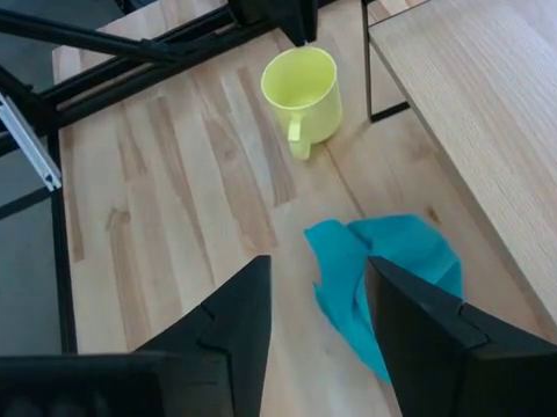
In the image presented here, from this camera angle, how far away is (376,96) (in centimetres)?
48.8

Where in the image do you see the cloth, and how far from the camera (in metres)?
(407, 246), 0.354 metres

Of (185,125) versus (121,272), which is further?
(185,125)

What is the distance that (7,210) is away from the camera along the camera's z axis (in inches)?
66.40

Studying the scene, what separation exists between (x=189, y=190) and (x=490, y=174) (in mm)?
361

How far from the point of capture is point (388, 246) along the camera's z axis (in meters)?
0.346

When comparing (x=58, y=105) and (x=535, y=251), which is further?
(x=58, y=105)

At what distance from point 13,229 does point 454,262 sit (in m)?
1.817

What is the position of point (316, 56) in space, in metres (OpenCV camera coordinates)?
(0.043, -0.173, 0.426)

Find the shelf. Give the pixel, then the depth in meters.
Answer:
(526, 138), 0.269 meters

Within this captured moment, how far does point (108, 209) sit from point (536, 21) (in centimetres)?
52.6

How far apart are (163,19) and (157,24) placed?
0.015 meters

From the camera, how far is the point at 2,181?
1762 millimetres

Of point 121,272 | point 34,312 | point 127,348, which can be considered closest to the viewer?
point 127,348

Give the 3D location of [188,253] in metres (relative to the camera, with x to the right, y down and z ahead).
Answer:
(-0.110, 0.055, 0.471)

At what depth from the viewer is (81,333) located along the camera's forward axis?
467mm

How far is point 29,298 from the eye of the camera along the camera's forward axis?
148.0 centimetres

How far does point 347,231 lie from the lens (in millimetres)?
398

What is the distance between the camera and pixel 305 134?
44.1cm
